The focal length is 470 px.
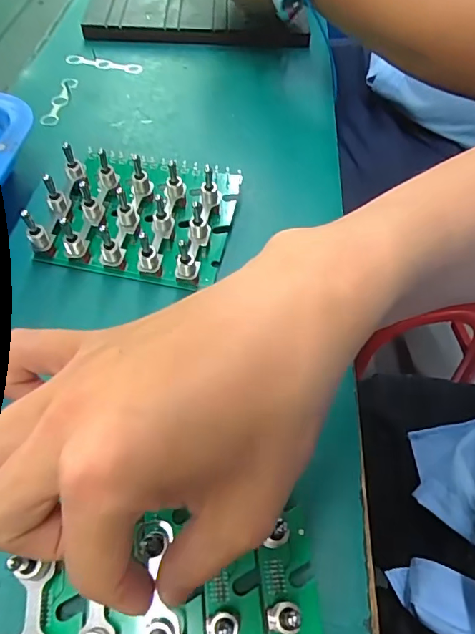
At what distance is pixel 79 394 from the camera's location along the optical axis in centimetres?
14.9

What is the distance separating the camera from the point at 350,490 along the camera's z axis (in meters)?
0.244

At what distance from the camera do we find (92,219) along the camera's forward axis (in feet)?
1.086

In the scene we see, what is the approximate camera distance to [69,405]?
0.147 metres

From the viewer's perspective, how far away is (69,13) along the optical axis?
550mm

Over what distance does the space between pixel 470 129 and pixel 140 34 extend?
38.8 cm

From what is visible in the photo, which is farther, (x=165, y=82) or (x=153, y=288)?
(x=165, y=82)

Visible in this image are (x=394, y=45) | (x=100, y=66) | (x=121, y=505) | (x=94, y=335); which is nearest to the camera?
(x=121, y=505)

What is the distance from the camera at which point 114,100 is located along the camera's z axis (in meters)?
0.460

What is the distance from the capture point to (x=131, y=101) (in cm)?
45.6

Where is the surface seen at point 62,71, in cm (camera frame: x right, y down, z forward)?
(-17.9, -25.1, 48.6)

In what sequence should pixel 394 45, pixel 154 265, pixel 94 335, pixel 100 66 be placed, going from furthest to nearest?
pixel 100 66
pixel 394 45
pixel 154 265
pixel 94 335

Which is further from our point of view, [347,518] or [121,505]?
[347,518]

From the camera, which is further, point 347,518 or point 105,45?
point 105,45

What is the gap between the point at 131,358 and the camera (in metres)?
0.153

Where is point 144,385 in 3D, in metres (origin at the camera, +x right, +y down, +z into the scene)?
(-0.028, 0.020, 0.142)

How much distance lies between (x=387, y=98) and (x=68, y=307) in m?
0.490

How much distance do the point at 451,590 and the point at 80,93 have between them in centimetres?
52.0

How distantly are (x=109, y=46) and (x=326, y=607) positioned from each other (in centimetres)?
55.5

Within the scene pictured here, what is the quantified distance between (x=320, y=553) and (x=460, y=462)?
0.198 m

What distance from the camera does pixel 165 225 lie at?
0.323 meters

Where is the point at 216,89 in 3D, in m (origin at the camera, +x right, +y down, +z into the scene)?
(-0.021, -0.226, 0.471)

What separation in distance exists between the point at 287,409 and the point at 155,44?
51.8cm
